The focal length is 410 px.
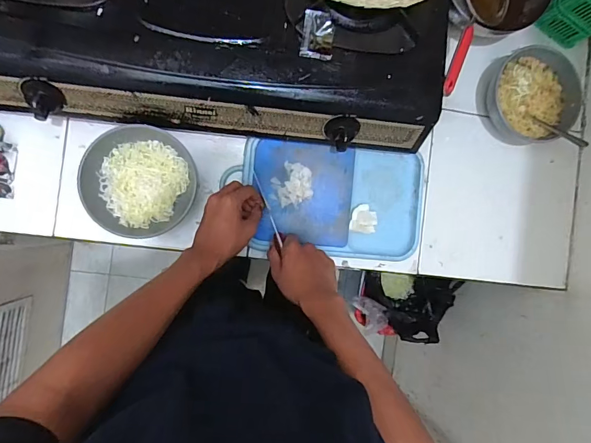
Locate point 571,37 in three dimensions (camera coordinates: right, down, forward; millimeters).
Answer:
(480, -319, 705)

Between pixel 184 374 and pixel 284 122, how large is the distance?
0.379 metres

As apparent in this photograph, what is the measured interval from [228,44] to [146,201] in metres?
0.253

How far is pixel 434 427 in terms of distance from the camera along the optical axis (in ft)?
3.609

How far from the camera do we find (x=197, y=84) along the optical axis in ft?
1.791

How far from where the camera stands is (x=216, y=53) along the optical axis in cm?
54.0

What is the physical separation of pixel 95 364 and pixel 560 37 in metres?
0.868

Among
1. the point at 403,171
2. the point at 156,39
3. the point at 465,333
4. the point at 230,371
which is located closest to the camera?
the point at 230,371

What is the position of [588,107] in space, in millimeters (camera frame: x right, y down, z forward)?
(523, -204, 724)

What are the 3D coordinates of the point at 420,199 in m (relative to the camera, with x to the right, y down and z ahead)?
(0.213, -0.037, 0.692)

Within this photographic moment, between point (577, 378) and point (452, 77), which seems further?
point (577, 378)

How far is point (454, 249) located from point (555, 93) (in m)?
0.310

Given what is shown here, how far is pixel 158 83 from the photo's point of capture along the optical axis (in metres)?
0.541

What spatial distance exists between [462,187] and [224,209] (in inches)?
16.88

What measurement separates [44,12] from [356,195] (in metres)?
0.503

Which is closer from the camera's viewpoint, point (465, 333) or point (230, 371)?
point (230, 371)

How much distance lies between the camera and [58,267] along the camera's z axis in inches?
49.29

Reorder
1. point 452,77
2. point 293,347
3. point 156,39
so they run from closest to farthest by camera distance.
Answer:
point 293,347 → point 156,39 → point 452,77

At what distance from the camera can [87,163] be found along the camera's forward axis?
57.2 centimetres

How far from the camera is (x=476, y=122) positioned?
72.0cm

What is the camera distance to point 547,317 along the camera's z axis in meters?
0.783

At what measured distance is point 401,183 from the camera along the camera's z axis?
696mm

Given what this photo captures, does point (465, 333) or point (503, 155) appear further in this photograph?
point (465, 333)
